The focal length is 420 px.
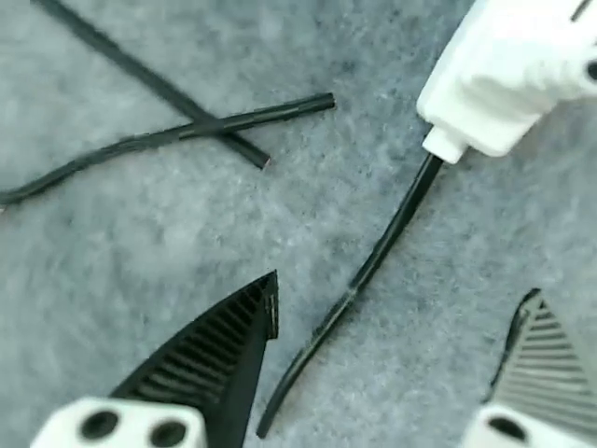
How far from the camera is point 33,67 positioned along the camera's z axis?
0.482ft

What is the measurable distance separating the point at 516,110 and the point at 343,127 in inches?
1.97

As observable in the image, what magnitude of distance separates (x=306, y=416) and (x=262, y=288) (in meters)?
0.080

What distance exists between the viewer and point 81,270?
0.166m

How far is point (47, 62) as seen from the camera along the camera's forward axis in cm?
14.6

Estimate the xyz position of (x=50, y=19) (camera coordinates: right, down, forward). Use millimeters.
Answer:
(-83, -69, 141)

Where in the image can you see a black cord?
[373,266]

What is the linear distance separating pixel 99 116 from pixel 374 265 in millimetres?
110

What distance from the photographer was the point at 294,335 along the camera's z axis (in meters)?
0.162

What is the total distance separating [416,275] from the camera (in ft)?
0.488

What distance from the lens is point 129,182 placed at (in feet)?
0.503

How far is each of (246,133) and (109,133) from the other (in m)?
0.050

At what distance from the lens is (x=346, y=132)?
0.138 metres

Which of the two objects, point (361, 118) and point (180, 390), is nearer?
point (180, 390)

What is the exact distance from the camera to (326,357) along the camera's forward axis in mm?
163

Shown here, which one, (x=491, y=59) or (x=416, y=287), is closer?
(x=491, y=59)

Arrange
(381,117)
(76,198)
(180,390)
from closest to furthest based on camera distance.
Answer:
(180,390), (381,117), (76,198)

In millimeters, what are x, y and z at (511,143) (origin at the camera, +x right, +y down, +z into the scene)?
(60, -23, 120)
